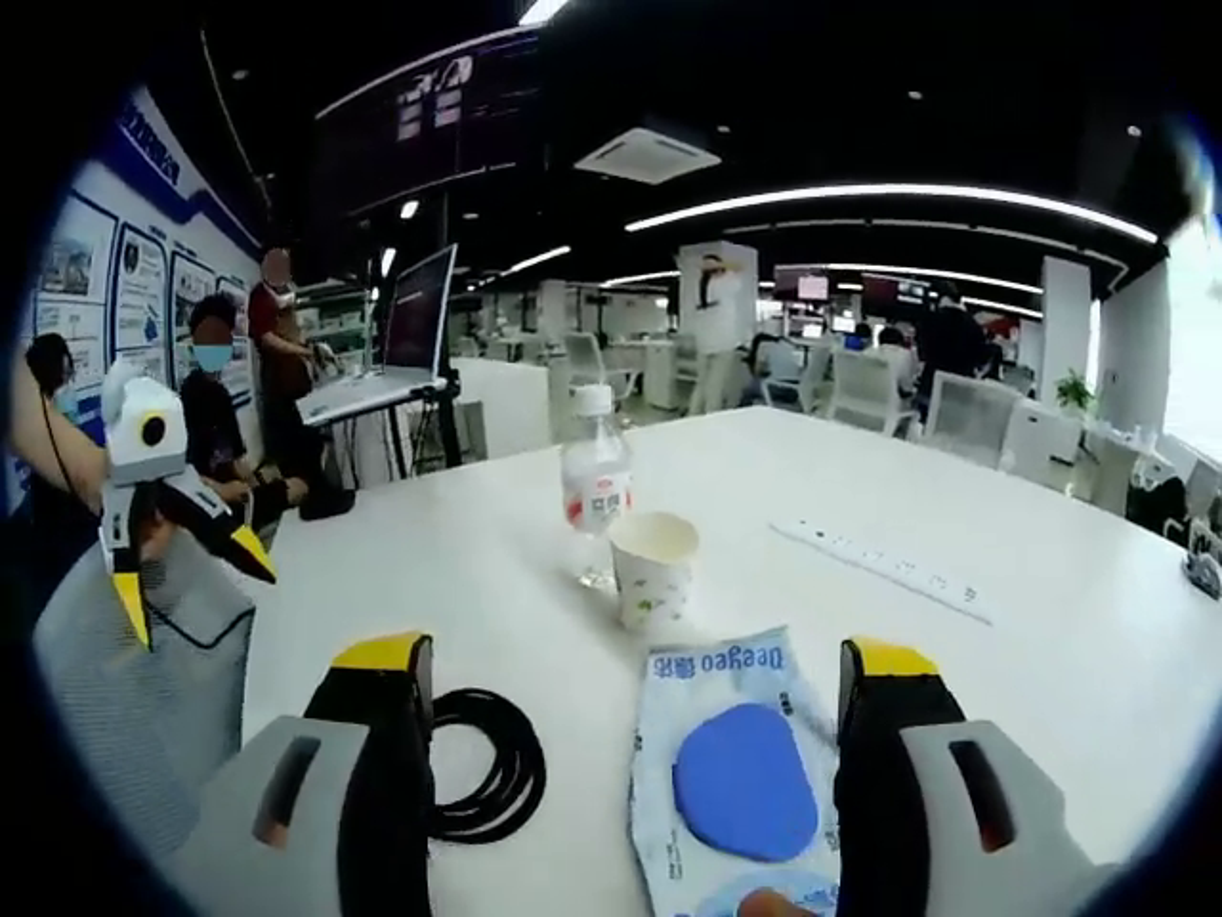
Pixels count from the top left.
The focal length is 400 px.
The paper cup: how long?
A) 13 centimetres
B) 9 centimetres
B
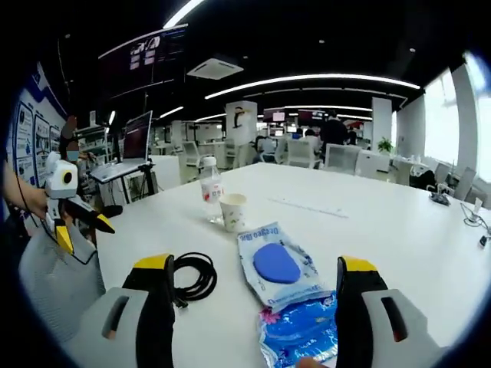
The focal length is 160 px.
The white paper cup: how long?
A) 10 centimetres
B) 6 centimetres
A
